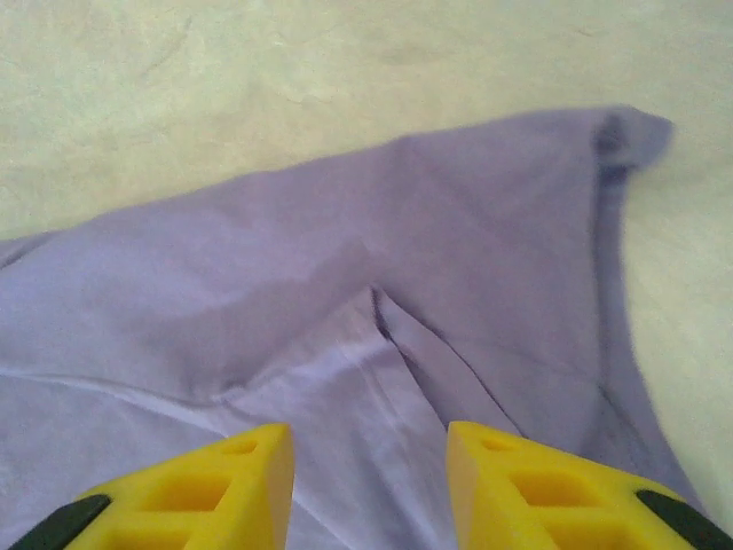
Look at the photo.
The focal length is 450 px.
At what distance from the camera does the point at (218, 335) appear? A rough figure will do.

28cm.

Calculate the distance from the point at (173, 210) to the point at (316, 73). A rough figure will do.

13cm.

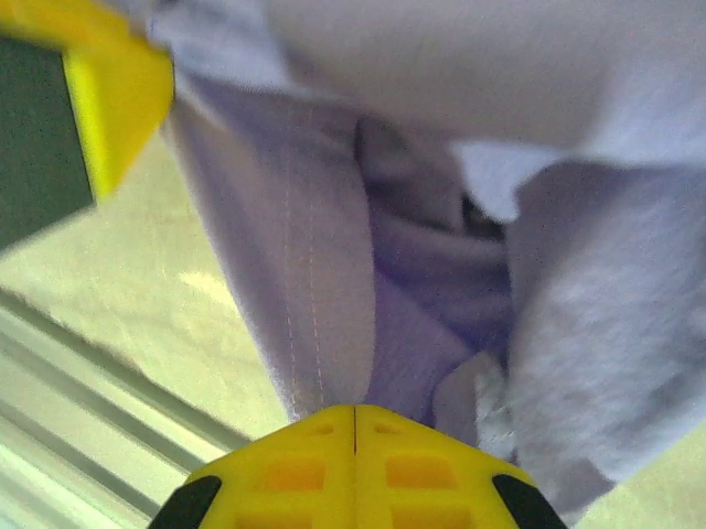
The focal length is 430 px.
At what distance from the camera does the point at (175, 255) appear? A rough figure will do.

17cm.

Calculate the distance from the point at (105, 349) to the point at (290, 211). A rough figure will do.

12cm.

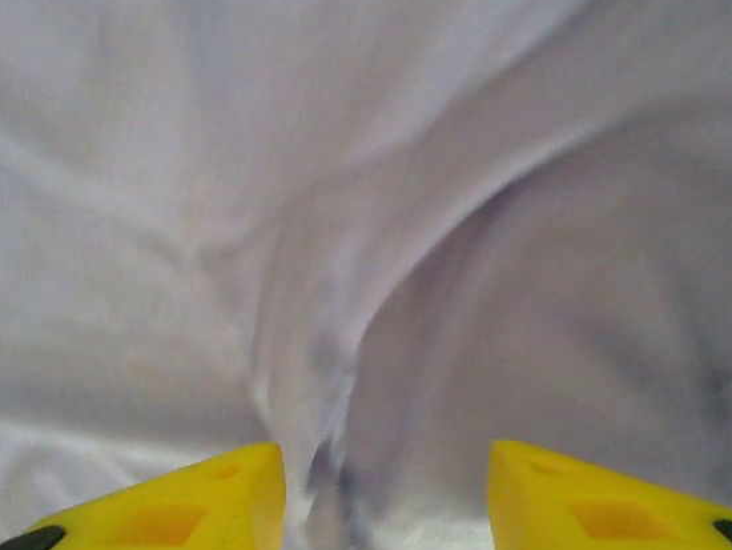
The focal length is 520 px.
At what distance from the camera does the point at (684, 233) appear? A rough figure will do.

15cm.

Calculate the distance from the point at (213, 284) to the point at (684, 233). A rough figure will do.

15cm.

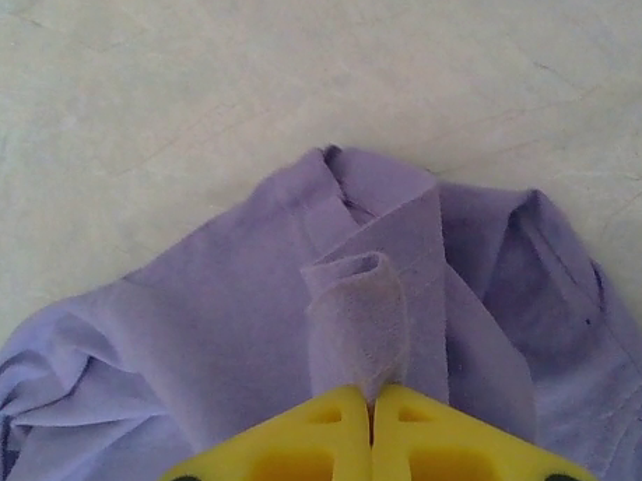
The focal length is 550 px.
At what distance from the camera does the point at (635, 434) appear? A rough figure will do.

16cm.

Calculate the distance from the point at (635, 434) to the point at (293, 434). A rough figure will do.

14cm.

